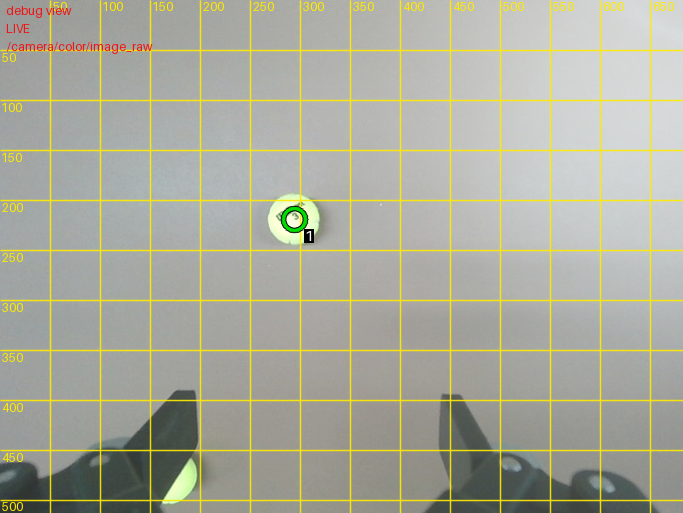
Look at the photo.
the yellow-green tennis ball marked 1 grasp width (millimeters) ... 69
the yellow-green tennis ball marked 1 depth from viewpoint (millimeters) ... 533
